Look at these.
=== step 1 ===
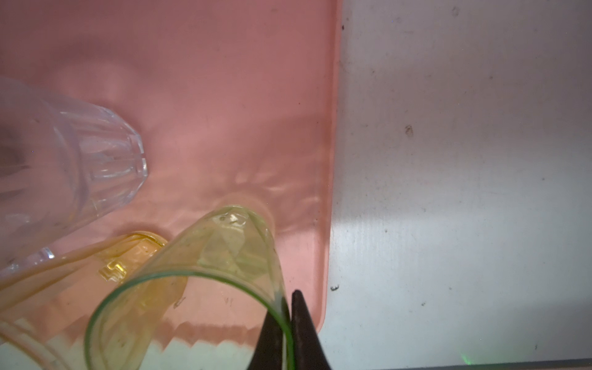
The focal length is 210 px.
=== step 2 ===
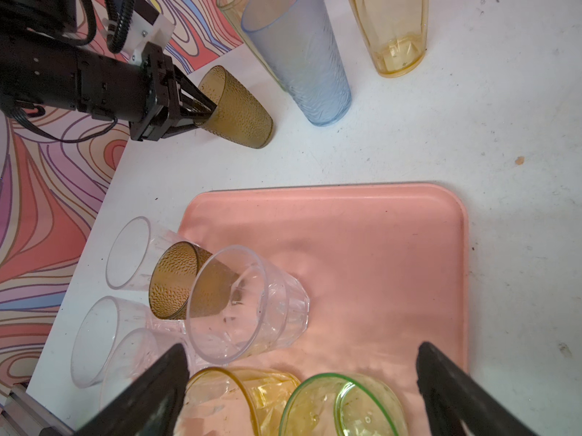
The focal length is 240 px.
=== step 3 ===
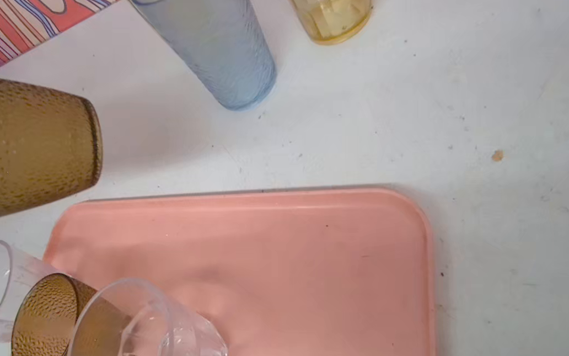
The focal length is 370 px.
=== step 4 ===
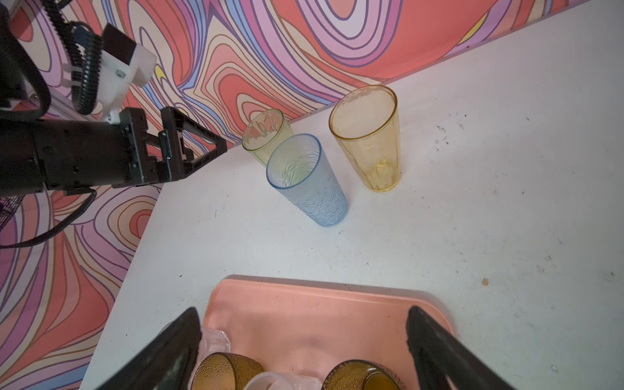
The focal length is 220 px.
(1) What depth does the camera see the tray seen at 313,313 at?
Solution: 12.5 inches.
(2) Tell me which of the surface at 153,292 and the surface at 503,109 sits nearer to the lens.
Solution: The surface at 503,109.
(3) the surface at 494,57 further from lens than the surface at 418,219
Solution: Yes.
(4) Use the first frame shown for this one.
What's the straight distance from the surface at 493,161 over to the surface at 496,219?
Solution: 1.6 inches.
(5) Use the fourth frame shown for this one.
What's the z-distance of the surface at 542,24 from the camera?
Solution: 14.2 inches.
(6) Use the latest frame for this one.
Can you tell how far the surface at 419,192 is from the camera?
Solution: 12.9 inches.
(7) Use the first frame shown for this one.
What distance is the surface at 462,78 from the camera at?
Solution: 5.2 inches.
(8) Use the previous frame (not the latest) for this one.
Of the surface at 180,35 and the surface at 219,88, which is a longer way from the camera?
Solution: The surface at 219,88.
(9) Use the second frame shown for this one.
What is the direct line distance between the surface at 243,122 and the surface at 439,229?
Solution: 10.7 inches.
